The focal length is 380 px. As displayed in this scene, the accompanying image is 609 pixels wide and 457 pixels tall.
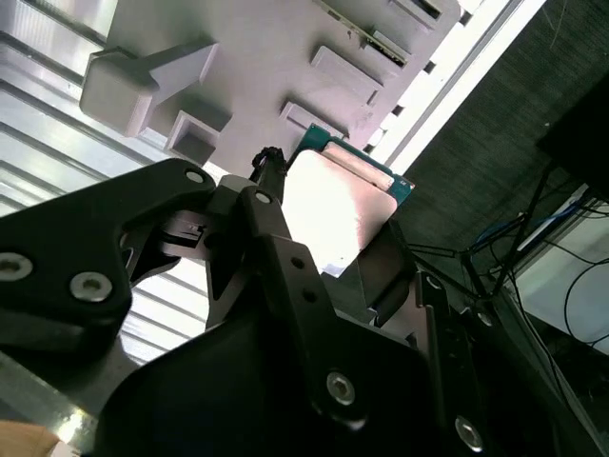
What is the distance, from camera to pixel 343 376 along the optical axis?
0.067 metres

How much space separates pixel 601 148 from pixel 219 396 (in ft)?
4.230

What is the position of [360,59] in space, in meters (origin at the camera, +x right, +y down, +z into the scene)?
(0.043, -0.127, 0.287)

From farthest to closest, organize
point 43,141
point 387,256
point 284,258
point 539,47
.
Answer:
point 539,47 > point 43,141 > point 387,256 > point 284,258

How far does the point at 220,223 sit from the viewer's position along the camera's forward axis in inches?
4.29

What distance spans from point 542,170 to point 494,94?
0.321 meters

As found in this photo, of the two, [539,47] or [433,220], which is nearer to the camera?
[539,47]

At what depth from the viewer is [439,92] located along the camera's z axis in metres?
0.304

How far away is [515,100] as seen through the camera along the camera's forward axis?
1092 millimetres

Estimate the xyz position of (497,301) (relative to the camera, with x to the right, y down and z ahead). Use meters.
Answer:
(0.544, 0.213, 1.052)

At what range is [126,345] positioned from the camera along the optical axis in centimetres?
48.4

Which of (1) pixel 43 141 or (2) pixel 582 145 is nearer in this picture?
(1) pixel 43 141

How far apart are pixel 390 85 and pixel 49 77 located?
0.932 ft

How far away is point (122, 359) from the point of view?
6.7cm

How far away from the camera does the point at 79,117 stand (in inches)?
13.06

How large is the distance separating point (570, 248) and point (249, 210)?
4.608ft

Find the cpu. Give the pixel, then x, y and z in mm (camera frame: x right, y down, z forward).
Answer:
(336, 194), at (12, -12, 143)

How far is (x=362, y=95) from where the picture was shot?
28.8 centimetres
